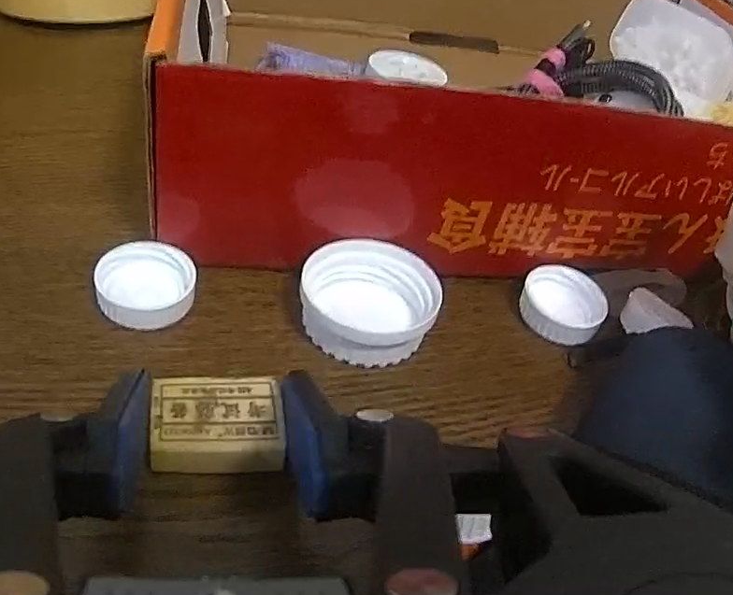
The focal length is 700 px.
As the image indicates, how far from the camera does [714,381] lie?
173mm

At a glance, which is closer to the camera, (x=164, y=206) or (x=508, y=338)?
(x=164, y=206)

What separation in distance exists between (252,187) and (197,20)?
9.7cm

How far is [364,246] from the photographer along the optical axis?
0.21 m

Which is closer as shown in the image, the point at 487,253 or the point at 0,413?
the point at 0,413

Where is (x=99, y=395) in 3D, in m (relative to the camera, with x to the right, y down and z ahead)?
(-0.069, 0.027, 0.173)

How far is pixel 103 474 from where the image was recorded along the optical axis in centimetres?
9.5

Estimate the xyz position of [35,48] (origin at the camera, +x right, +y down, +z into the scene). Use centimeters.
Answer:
(-17.2, -13.2, 32.2)

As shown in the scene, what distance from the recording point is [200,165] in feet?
0.63

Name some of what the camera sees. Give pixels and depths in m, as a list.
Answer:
- small tan rectangular eraser-like block (217, 424): 0.153 m
- red cardboard box (411, 161): 0.201 m

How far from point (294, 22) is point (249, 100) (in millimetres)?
232

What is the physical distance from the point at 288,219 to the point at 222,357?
47 millimetres

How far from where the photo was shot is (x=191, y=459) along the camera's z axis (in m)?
0.15

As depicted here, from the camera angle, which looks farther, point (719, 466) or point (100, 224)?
point (100, 224)

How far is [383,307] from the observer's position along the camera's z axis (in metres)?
0.20

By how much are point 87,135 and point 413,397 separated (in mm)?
174

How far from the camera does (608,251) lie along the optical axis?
240 millimetres

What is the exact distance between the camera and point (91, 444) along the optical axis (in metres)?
0.10
